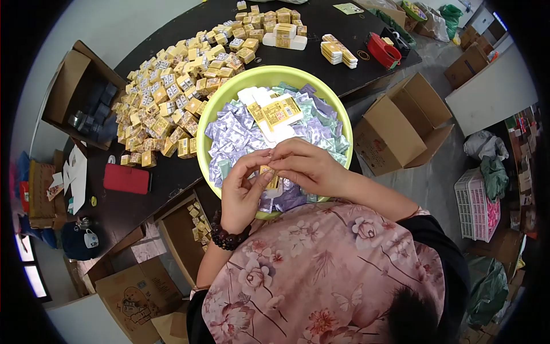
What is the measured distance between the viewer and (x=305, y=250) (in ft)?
0.73

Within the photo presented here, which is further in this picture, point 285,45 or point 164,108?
point 285,45

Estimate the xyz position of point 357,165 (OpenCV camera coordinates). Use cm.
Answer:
(26.6, -3.4, 56.0)

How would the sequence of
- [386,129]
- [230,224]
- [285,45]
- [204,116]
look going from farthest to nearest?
[386,129] > [285,45] > [204,116] > [230,224]

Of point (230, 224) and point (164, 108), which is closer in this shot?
point (230, 224)

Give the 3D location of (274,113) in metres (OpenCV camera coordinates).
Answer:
(-0.010, -0.135, 0.366)

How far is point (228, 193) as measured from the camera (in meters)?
0.26

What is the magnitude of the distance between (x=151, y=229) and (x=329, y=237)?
1.43 meters

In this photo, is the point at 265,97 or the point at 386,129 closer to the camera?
the point at 265,97

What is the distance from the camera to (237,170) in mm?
252

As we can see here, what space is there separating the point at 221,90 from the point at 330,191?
31.6cm

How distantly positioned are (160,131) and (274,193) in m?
0.39

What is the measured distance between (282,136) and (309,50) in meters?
0.41

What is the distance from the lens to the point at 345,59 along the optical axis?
1.539ft

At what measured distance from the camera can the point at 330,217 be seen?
249 mm

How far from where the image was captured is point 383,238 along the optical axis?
7.62 inches

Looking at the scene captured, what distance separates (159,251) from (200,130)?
4.190ft

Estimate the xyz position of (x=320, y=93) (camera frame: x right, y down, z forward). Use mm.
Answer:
(100, -199, 387)

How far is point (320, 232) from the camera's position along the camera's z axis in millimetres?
234

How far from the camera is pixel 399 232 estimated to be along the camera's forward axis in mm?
198

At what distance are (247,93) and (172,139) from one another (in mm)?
266

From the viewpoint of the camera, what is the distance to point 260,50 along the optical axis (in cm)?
54.0

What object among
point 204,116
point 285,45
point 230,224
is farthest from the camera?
point 285,45
